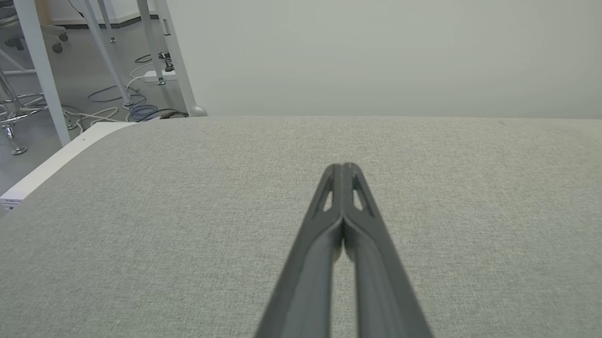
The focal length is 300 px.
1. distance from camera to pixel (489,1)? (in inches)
19.9 in
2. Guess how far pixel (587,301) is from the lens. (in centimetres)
19.9 cm
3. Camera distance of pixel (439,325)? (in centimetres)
20.3 cm
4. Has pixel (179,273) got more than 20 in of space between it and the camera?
no
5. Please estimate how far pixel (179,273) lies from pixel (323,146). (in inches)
8.5 in
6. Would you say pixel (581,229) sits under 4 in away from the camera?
no
